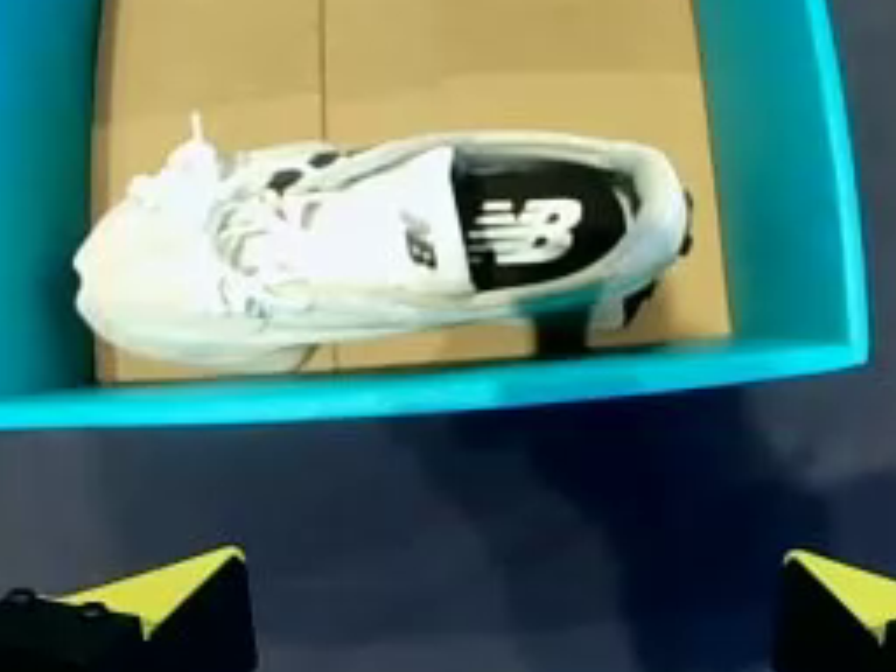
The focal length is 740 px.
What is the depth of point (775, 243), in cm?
32.0
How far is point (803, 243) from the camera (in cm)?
29.1
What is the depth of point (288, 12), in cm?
38.1
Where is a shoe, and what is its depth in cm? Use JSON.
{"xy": [246, 260], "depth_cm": 28.7}
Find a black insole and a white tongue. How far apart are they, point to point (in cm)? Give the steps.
Black insole: at (544, 222), depth: about 33.5 cm
White tongue: at (386, 232), depth: about 27.2 cm
Gap in the image plane: about 6.2 cm
Depth gap = 33.5 - 27.2 = 6.3 cm
Total distance = sqrt(gap in the image plane^2 + depth gap^2) = sqrt(6.2^2 + 6.3^2) = 8.8 cm
